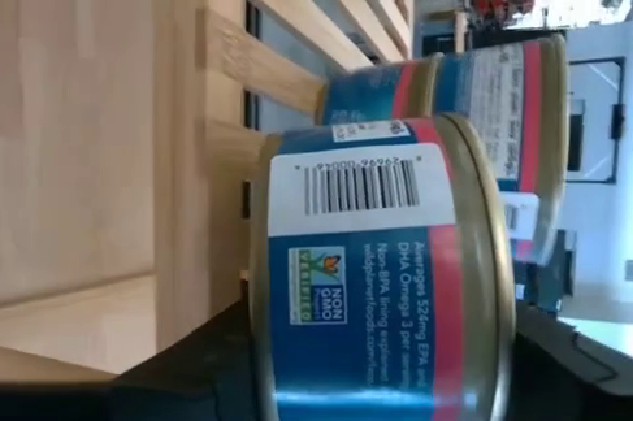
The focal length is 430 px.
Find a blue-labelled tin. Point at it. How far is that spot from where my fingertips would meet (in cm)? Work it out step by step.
Where the fingertips would meet: at (370, 304), depth ≈ 10.9 cm
Blue-labelled tin: at (382, 286), depth ≈ 7.6 cm
Ahead = object depth − fingertip depth = 7.6 − 10.9 = -3.3 cm
Right of the fingertips ≈ -0.1 cm
Down from the fingertips ≈ -0.9 cm
Distance = √(ahead² + right² + down²) = √((-3.3)² + (-0.1)² + (-0.9)²) = 3.4 cm
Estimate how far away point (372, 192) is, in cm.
8.3
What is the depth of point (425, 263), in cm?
7.6
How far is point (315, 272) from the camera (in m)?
0.078
